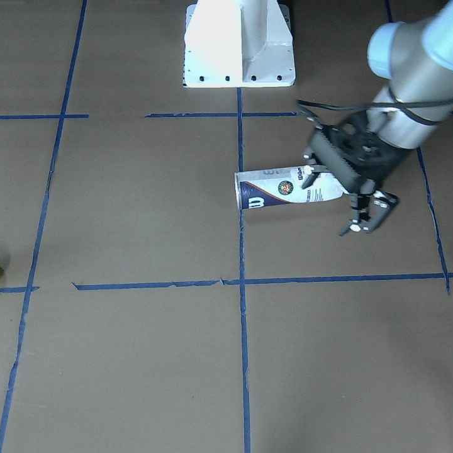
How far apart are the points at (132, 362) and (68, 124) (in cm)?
54.8
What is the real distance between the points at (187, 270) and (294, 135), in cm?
38.5
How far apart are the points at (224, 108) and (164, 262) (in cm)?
39.2
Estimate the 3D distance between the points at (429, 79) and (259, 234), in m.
0.504
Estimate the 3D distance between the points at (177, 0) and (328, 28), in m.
0.400
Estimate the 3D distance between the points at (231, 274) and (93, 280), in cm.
26.0
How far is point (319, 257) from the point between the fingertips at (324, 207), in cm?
22.1
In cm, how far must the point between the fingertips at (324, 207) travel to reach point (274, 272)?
23.4
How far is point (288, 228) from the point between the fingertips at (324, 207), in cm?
23.6
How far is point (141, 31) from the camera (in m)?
1.080
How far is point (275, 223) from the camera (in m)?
0.887
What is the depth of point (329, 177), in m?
0.854
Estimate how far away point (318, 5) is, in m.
1.145
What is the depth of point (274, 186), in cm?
84.1
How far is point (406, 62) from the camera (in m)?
0.455
